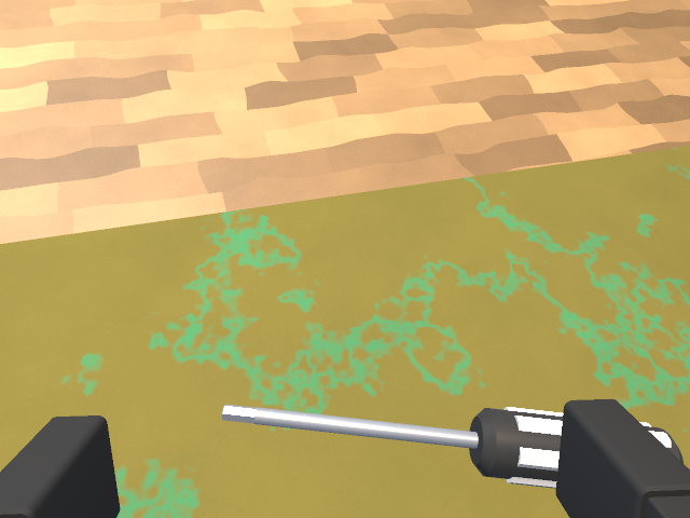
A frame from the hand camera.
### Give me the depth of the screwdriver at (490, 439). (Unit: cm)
approx. 15.1 centimeters

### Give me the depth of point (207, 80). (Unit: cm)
approx. 27.0 centimeters

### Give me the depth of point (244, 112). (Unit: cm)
approx. 25.8 centimeters

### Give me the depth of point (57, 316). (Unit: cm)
approx. 18.1 centimeters

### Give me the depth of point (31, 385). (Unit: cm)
approx. 16.6 centimeters

